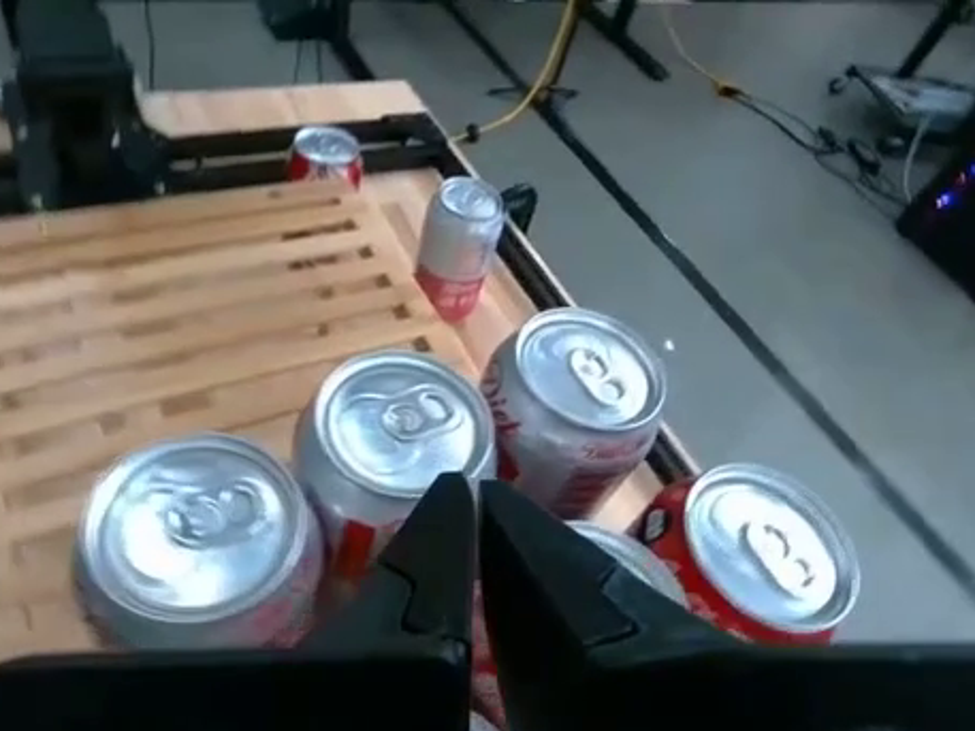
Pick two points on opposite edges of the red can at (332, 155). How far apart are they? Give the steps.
Actual size ≈ 5.8 cm
Edges: (291, 151), (361, 158)
Size in the image = √((361 - 291)² + (158 - 151)²) = 70 px
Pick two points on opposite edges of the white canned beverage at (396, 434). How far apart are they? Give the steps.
Actual size ≈ 6.2 cm
Edges: (311, 500), (465, 382)
Size in the image = √((465 - 311)² + (500 - 382)²) = 194 px
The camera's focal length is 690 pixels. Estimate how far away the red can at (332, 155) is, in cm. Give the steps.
Distance = focal length · actual size / size in the image = 690 · 5.8 / 70 = 57.2 cm
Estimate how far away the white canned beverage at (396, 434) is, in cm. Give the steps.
Distance = focal length · actual size / size in the image = 690 · 6.2 / 194 = 22.1 cm
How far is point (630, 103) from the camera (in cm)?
283.5
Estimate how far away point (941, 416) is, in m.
2.016
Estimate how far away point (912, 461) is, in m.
1.870
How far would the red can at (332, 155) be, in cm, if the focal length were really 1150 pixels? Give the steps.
Distance = focal length · actual size / size in the image = 1150 · 5.8 / 70 = 95.3 cm
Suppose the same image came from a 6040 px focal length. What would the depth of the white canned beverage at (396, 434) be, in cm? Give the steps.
Distance = focal length · actual size / size in the image = 6040 · 6.2 / 194 = 193.0 cm
